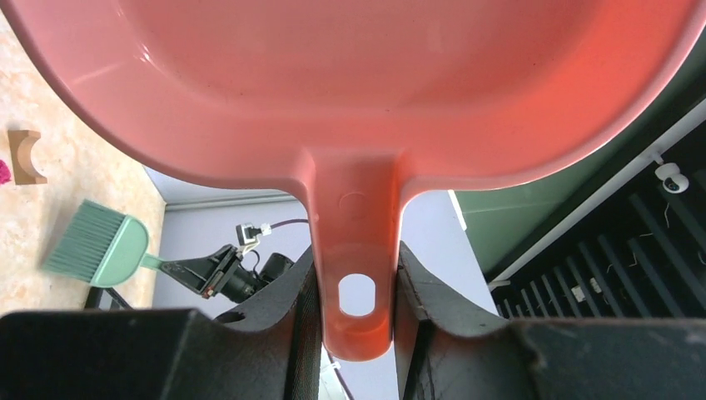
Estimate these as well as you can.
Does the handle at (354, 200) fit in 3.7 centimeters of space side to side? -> yes
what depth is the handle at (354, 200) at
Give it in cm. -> 10 centimeters
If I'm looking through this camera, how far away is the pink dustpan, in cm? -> 11 centimeters
